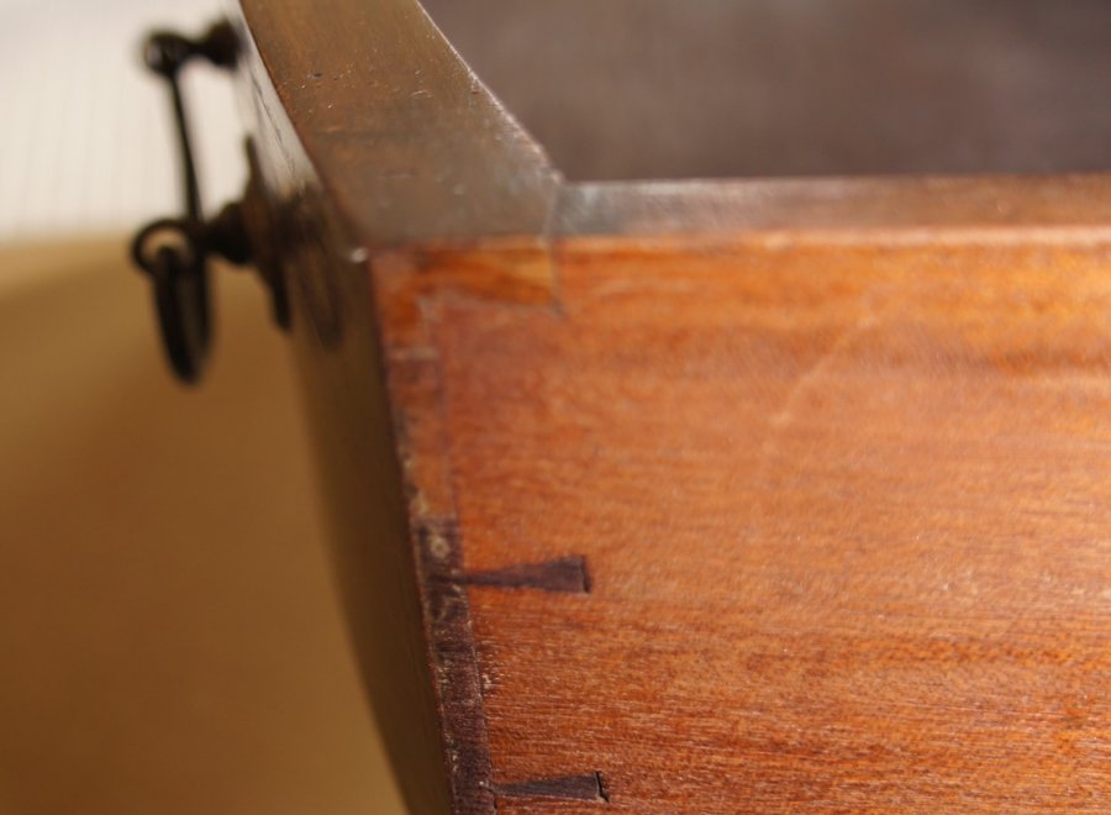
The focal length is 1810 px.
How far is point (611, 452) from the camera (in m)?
0.18
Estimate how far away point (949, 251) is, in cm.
16.5
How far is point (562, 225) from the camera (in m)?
0.17
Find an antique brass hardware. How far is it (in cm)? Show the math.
Position in the image: (200, 234)
Endpoints: (198, 38), (198, 379)
Span in pixels = 379 - 38 = 341 px
Actual span: about 5.5 cm
Distance from the camera = focal length * actual span / span in pixels = 1810 * 5.5 / 341 = 29.2 cm
